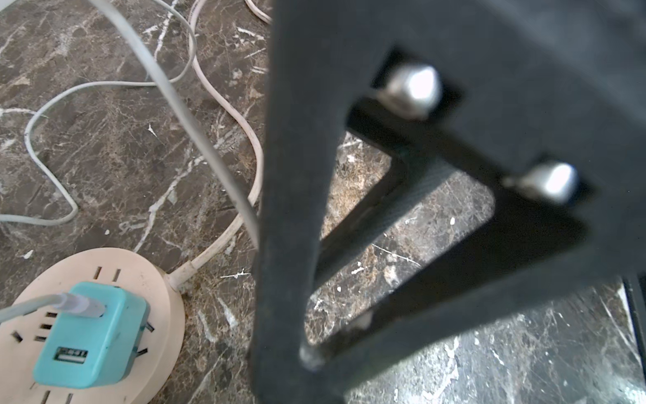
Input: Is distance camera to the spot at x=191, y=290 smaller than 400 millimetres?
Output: Yes.
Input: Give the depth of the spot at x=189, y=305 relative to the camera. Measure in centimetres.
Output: Maybe 19.7 centimetres.
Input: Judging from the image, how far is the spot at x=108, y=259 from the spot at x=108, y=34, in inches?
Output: Looks like 11.4 inches.
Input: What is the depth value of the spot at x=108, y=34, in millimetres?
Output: The camera is 315 millimetres from the spot at x=108, y=34.
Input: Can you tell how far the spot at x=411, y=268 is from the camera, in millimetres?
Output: Maybe 233 millimetres.
